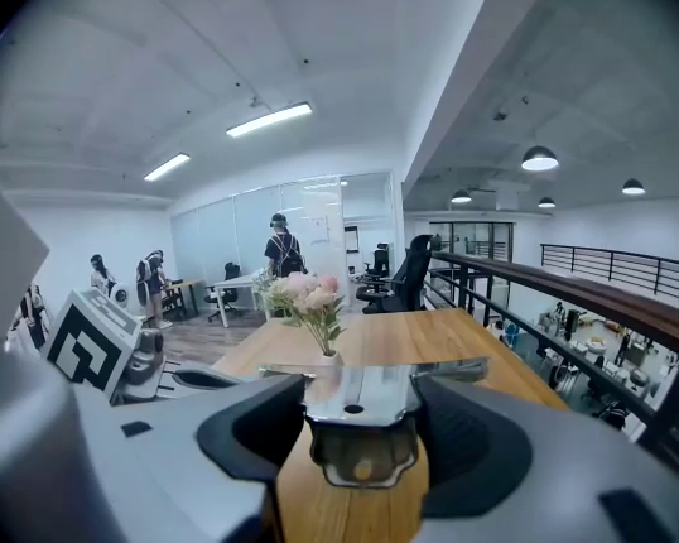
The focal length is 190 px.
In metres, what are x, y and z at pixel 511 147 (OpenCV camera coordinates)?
(3.367, -2.622, 2.575)

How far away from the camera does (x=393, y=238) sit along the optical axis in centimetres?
337.1

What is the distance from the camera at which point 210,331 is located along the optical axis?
9.551 feet

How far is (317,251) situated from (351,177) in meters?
1.498

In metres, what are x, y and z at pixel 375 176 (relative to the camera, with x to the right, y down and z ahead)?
(0.620, -1.729, 3.216)

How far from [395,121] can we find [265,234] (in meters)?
3.077

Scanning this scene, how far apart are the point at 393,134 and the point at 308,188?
5.737 feet

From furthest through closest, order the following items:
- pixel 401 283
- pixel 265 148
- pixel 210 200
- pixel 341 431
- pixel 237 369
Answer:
pixel 210 200 > pixel 265 148 > pixel 401 283 > pixel 237 369 > pixel 341 431

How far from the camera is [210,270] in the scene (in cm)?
392.5

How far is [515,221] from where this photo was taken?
3.974m

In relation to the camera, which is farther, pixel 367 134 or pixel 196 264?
pixel 196 264

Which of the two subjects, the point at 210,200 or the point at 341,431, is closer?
the point at 341,431

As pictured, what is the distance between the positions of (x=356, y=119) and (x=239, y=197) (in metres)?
2.676

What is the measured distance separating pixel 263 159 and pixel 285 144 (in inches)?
21.19

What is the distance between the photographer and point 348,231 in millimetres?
4579

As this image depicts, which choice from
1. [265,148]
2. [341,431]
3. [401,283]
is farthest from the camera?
[265,148]

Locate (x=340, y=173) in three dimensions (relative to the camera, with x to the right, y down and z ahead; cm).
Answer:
(-1.1, -172.3, 317.9)

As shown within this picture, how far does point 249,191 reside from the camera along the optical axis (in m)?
3.554

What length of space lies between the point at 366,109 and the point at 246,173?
8.317ft

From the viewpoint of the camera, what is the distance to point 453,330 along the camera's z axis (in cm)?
62.1

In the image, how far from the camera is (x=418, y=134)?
5.684 ft

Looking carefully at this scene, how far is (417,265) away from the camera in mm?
1661

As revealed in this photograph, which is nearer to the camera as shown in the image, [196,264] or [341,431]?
[341,431]
